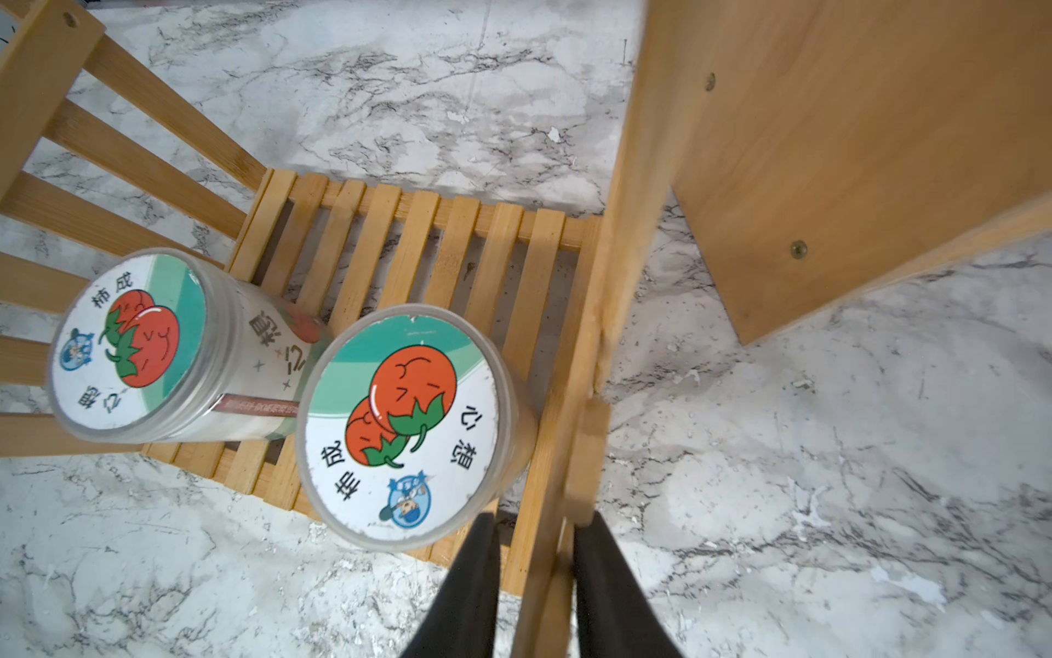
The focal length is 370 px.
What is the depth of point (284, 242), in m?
0.267
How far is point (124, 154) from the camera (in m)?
0.198
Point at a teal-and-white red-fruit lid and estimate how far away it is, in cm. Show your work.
Pixel: (407, 412)
Endpoints: (299, 412), (510, 443)
Size in pixels = √((510 - 299)² + (443 - 412)²) = 213 px
Actual size ≈ 7.6 cm
Depth = focal length · actual size / size in pixels = 370 · 7.6 / 213 = 13.2 cm
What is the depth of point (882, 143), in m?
0.122
